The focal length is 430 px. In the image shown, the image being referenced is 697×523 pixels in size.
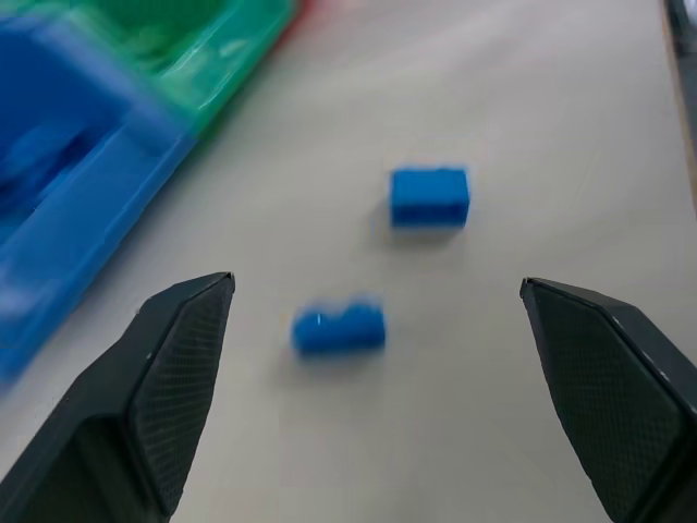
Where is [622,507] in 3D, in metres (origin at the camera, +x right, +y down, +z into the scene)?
(0.043, 0.038, 0.066)

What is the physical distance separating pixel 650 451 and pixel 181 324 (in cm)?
7.3

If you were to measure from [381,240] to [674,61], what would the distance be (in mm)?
188

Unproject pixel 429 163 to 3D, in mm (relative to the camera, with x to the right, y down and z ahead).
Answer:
(38, -46, 201)

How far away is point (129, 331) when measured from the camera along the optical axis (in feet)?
0.221

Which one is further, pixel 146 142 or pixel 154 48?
pixel 154 48

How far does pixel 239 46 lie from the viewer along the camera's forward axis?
0.837 feet

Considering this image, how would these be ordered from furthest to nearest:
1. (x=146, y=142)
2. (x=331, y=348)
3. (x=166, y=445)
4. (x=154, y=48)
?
1. (x=154, y=48)
2. (x=146, y=142)
3. (x=331, y=348)
4. (x=166, y=445)

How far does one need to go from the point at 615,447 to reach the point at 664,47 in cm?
25.3

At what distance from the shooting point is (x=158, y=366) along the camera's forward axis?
0.062 meters

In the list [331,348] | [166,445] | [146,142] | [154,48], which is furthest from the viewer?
[154,48]

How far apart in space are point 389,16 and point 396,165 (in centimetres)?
15.3

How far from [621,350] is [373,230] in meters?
0.125

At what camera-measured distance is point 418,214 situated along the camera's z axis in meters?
0.181

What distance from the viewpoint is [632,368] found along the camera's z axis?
0.064 meters

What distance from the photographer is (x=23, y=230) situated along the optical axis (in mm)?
170

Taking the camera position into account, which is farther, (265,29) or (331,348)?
(265,29)

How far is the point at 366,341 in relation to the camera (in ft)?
0.490

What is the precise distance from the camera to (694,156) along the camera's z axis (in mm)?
179

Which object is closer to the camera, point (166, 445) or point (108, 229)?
point (166, 445)

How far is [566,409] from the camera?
0.082 metres

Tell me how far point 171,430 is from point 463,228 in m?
0.139

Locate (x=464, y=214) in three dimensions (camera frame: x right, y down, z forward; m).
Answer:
(0.048, -0.020, 0.178)
